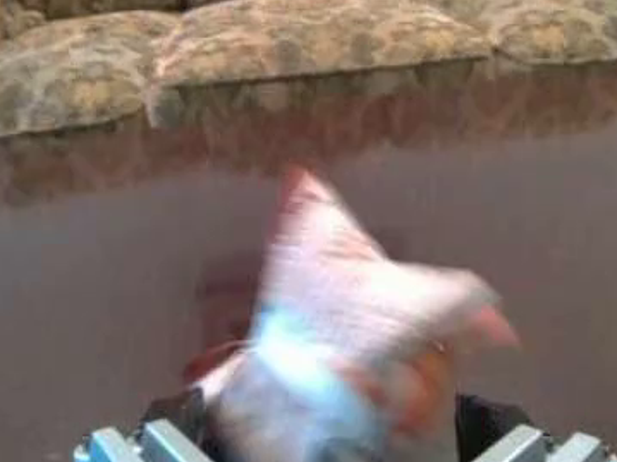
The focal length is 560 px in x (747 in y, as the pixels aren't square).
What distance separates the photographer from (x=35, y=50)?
0.993 m

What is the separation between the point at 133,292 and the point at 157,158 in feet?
0.554

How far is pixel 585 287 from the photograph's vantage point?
26.6cm

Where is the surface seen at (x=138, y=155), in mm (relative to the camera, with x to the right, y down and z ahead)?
(-140, -47, 455)

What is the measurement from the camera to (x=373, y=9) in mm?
1007

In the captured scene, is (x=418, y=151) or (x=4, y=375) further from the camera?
(x=418, y=151)

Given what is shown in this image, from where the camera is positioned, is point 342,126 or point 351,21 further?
point 351,21

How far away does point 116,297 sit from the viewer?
0.957ft

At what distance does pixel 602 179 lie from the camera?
1.153 feet

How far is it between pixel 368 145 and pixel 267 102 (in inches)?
17.07

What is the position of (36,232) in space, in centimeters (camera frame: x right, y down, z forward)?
(-17.8, 0.1, 36.0)

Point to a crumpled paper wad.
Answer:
(332, 351)

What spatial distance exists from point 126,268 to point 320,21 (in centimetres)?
69.5

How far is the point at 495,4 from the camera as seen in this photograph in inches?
40.99

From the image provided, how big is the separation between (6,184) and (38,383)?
231 millimetres

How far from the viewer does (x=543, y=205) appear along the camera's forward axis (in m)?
0.332

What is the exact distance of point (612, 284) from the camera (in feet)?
0.870

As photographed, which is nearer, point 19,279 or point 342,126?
point 19,279
